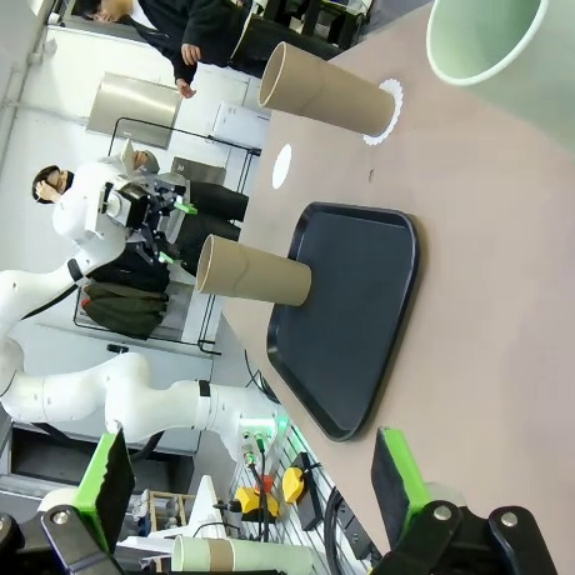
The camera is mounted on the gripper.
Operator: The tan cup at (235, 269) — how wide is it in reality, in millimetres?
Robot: Best guess: 69 millimetres.
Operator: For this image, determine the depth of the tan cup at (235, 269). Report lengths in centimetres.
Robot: Roughly 62 centimetres.
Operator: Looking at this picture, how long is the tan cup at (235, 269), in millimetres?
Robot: About 168 millimetres.
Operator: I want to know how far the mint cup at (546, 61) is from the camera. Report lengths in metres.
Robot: It's about 0.13 metres away.
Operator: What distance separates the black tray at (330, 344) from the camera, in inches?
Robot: It's 23 inches away.
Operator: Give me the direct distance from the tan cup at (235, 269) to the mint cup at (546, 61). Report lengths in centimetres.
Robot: About 50 centimetres.
